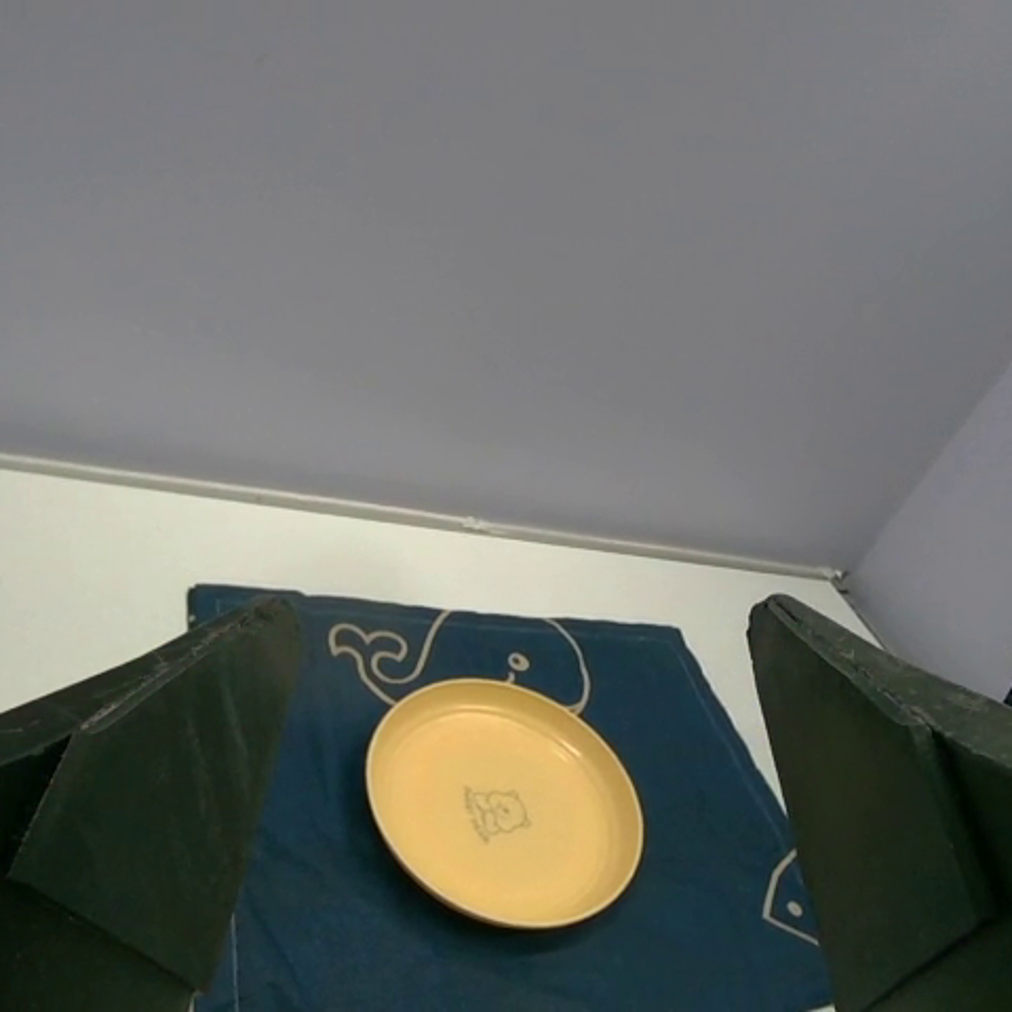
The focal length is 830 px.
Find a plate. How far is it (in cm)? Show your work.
Location: (500, 800)
Edge pixels: (374, 739), (634, 870)
Size in the image = sqrt((634 - 374)**2 + (870 - 739)**2) = 291 px
Actual size ~ 19.7 cm
Depth = focal length * actual size / size in the image = 830 * 19.7 / 291 = 56.2 cm
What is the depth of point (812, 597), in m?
1.023
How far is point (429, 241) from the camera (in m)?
0.679
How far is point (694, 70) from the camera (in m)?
0.657
